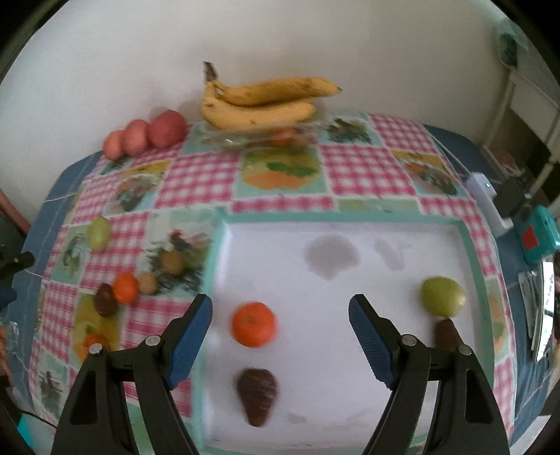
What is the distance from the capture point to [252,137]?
0.269m

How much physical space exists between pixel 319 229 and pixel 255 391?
0.166 m

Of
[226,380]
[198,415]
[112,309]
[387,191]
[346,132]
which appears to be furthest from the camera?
[346,132]

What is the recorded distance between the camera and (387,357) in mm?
63

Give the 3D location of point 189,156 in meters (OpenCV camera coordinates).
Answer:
(-0.150, -0.141, 0.321)

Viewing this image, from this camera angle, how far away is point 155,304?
19.9 centimetres

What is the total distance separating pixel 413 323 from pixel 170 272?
0.828 feet

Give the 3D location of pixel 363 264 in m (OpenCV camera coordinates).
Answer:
(0.086, 0.024, 0.205)

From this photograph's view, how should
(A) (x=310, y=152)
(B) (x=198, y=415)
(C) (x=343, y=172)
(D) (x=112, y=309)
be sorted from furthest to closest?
(A) (x=310, y=152) → (C) (x=343, y=172) → (D) (x=112, y=309) → (B) (x=198, y=415)

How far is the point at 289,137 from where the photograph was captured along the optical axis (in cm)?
26.9

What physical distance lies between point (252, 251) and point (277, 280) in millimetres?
41

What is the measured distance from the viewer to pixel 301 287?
0.651ft

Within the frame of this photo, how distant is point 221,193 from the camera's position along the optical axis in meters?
0.262

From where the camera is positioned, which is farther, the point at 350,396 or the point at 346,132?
the point at 346,132

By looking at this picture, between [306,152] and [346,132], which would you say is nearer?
[306,152]

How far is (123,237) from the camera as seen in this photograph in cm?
24.8

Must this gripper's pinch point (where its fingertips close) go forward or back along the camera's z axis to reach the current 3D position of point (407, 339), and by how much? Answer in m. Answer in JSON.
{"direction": "back", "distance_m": 0.062}

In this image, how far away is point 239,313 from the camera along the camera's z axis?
0.161 meters

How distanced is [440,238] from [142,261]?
1.211ft

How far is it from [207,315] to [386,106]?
481 millimetres

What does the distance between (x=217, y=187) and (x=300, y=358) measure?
0.223 meters

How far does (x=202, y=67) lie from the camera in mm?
293

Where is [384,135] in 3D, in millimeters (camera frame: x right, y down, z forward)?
(193, -191, 324)

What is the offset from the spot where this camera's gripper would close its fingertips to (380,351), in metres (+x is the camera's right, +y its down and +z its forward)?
(0.038, 0.007, -0.060)

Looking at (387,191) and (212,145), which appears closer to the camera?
(387,191)

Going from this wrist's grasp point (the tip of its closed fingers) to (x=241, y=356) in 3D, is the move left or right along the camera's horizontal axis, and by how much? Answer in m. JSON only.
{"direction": "left", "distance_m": 0.034}

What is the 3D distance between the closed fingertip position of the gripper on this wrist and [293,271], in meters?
0.079
